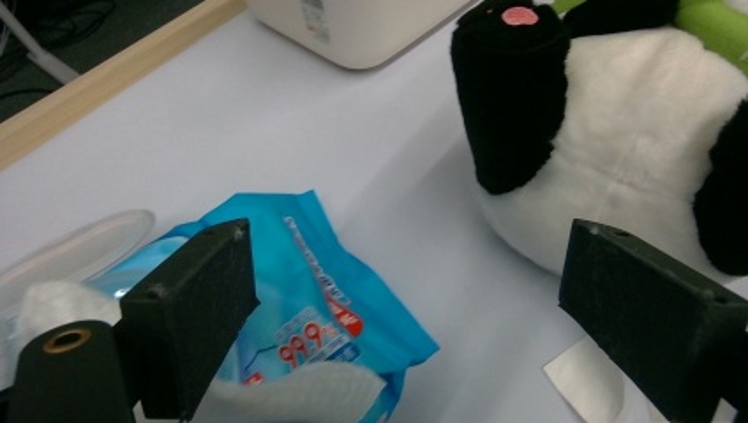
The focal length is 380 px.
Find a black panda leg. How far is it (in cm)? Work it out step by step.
Position in the image: (510, 37)
Edge pixels: (459, 96), (563, 96)
Size in the image = 563 - 459 = 104 px
Actual size ≈ 4.2 cm
Depth = focal length * actual size / size in the image = 380 * 4.2 / 104 = 15.3 cm
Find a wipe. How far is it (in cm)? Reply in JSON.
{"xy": [330, 316], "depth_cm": 14.6}
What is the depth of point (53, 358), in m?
0.06
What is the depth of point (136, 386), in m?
0.07
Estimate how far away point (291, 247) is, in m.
0.17
